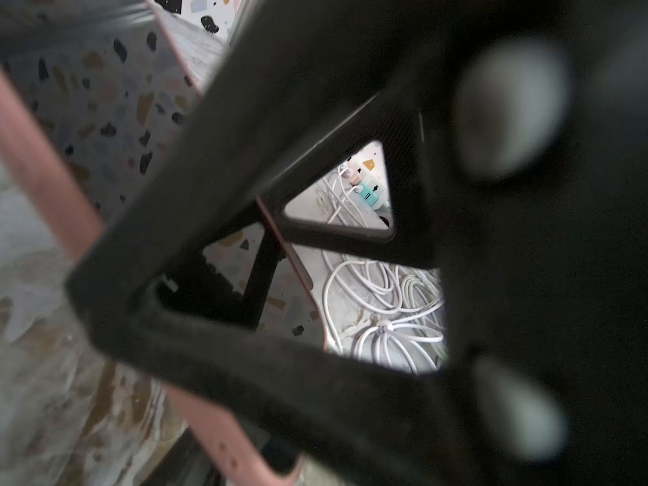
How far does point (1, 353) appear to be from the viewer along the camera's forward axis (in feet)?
0.334

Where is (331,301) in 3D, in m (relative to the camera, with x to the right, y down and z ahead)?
(0.006, 0.055, 0.269)

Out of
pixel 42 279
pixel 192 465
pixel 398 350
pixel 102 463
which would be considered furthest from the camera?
pixel 398 350

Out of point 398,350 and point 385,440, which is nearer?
point 385,440

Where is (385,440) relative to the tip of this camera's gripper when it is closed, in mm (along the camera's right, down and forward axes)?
(14, -34, -64)

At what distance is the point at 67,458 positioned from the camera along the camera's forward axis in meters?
0.097

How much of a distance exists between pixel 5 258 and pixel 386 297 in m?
0.325

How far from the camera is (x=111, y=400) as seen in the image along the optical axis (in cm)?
11.6

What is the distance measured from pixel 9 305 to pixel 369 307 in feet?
0.895

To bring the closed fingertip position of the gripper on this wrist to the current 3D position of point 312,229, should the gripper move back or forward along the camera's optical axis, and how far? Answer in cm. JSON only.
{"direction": "forward", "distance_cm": 1.9}

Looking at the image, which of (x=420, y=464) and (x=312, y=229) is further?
(x=312, y=229)

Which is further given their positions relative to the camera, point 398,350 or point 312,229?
point 398,350

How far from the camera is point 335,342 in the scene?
0.237m

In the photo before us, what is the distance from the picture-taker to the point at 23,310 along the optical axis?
4.51 inches

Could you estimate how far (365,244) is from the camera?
0.361 ft

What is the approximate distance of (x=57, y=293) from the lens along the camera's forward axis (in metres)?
0.127

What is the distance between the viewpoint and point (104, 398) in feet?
0.379

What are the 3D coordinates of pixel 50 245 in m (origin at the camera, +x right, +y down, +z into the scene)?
(-0.150, 0.001, 0.138)

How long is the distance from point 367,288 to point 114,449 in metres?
0.262

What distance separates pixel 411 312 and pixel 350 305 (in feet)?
0.333

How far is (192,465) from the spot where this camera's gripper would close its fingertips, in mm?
41

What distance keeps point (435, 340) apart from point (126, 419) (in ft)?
1.028

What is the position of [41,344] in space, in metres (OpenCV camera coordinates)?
(-0.128, 0.043, 0.112)

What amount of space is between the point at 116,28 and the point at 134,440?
5.91 inches

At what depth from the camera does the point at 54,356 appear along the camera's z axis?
11.2 cm

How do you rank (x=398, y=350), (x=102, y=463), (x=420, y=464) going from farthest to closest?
(x=398, y=350) → (x=102, y=463) → (x=420, y=464)

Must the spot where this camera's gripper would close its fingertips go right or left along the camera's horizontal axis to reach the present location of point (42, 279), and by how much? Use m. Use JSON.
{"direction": "left", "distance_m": 0.135}
